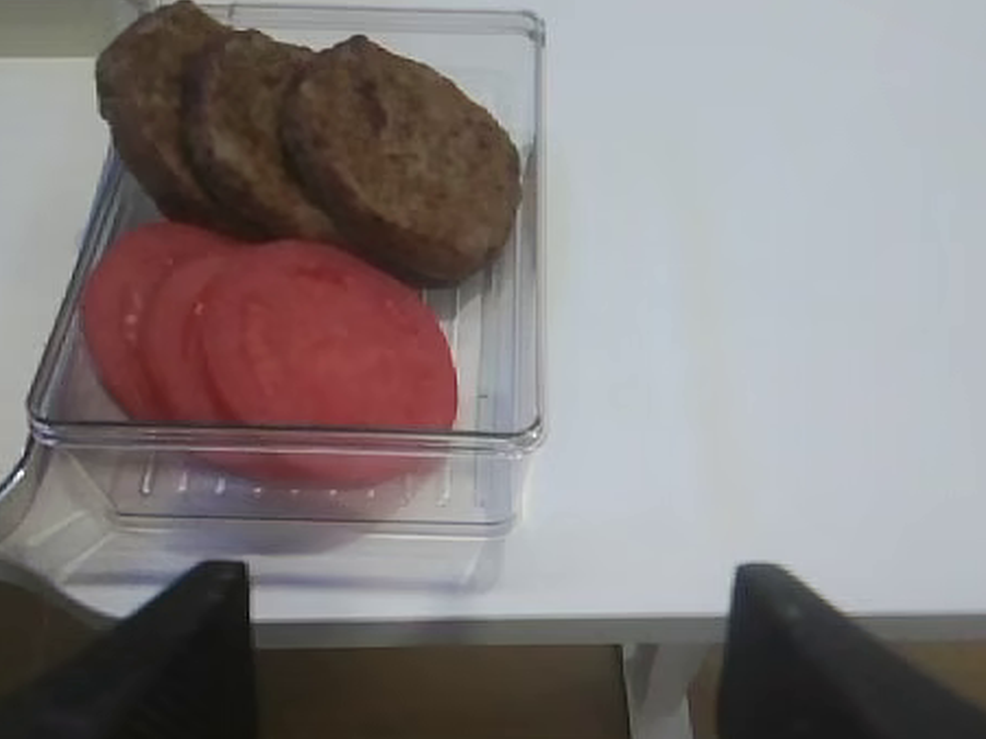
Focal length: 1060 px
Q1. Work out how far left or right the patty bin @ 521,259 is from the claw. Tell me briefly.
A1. Should be 1.2 cm right.

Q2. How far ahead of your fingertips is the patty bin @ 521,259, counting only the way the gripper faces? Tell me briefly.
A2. Something like 26.6 cm.

